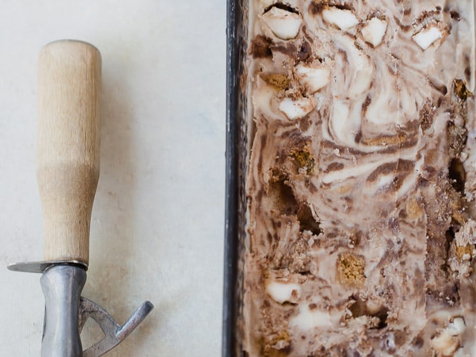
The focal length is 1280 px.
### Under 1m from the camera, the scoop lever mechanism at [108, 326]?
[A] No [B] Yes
[B]

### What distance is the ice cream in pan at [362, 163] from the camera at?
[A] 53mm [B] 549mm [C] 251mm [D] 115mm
[B]

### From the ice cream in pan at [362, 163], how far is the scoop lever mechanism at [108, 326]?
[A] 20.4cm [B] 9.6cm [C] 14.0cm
[C]

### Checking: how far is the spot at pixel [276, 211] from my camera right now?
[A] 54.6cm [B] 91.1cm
[A]

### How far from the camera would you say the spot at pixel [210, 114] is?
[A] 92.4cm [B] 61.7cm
[B]

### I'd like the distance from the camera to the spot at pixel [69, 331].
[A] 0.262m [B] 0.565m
[B]

